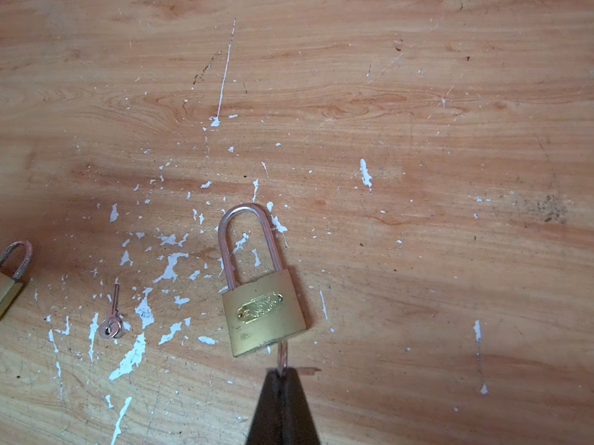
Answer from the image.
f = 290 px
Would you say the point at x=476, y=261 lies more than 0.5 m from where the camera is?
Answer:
No.
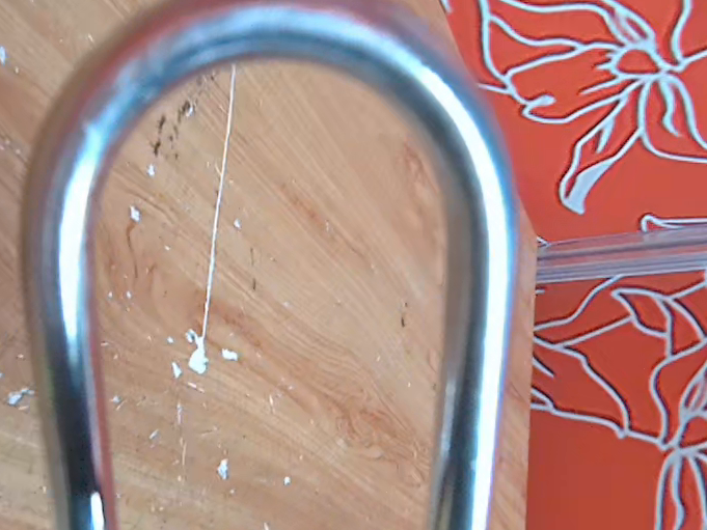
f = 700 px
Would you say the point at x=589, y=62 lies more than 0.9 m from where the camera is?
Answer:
No.
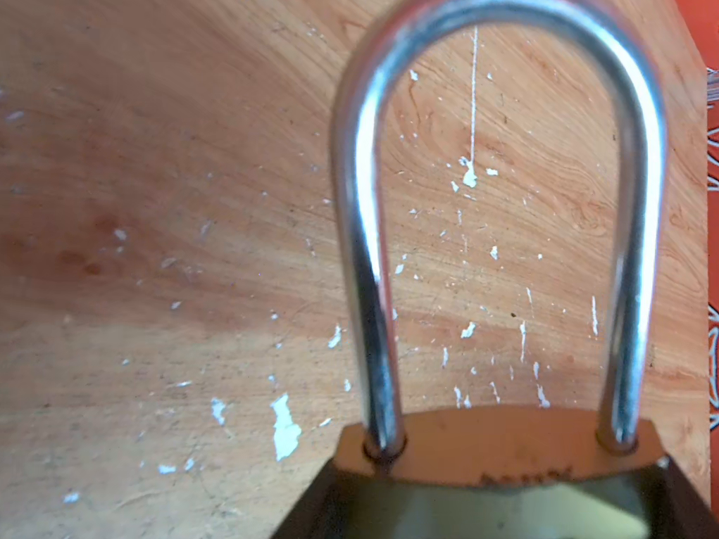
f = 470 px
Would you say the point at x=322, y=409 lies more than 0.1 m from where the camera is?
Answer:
Yes.
